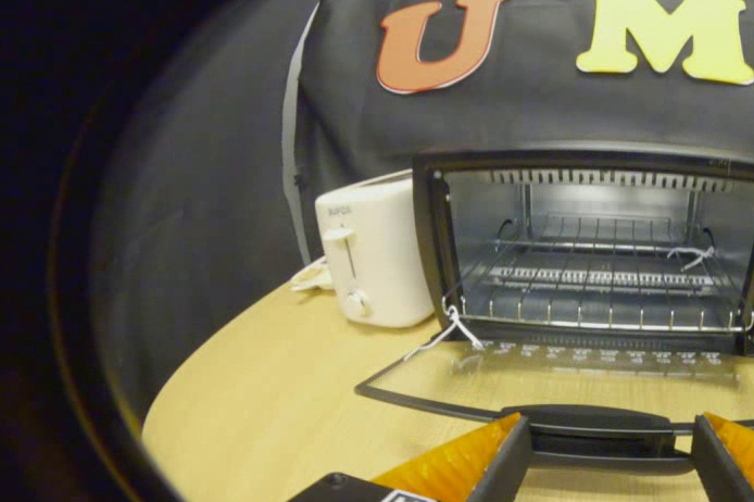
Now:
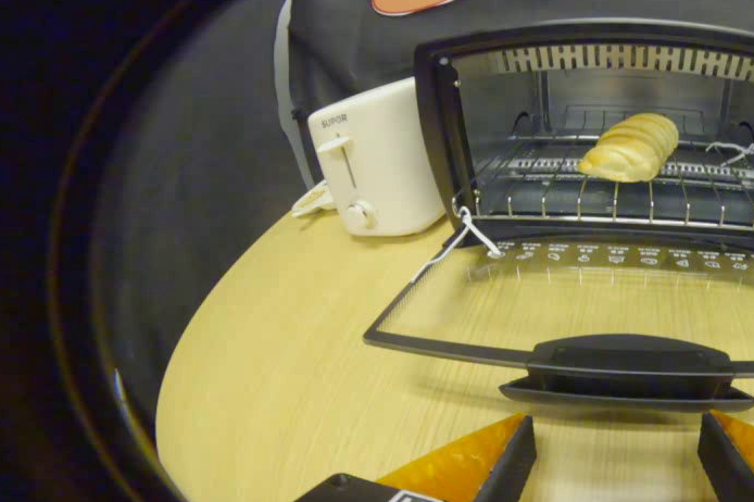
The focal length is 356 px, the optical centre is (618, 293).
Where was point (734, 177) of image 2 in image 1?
[688, 284]
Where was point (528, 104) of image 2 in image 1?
[512, 210]
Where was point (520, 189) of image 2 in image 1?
[501, 295]
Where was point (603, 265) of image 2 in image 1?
[569, 363]
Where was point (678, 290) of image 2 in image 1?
[636, 385]
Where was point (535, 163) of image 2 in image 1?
[514, 272]
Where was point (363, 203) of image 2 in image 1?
[361, 293]
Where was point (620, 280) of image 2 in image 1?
[585, 376]
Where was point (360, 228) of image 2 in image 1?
[356, 315]
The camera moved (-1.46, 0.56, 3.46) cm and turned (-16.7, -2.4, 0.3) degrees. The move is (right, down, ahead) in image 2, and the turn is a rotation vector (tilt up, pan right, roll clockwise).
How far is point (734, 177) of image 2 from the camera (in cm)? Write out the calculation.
In image 1: (688, 284)
Lens distortion: too large to triangulate
Depth ≈ 27.7 cm
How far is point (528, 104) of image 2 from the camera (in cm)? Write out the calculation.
In image 1: (512, 210)
Lens distortion: too large to triangulate
Depth ≈ 30.1 cm
